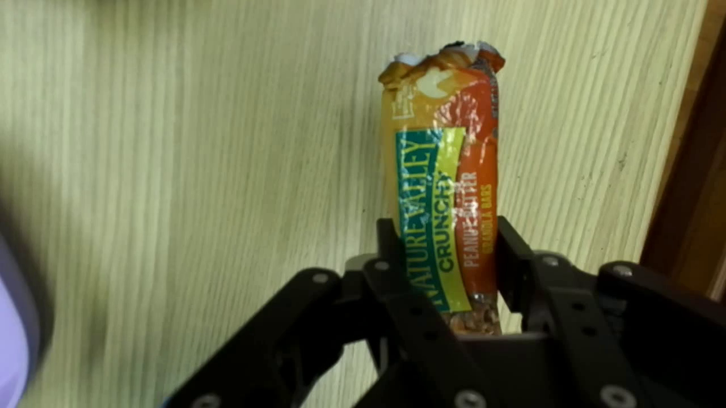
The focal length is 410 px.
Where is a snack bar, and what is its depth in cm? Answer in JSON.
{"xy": [446, 187], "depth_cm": 14.4}
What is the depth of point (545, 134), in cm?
23.8
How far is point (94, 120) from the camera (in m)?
0.207
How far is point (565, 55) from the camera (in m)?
0.231
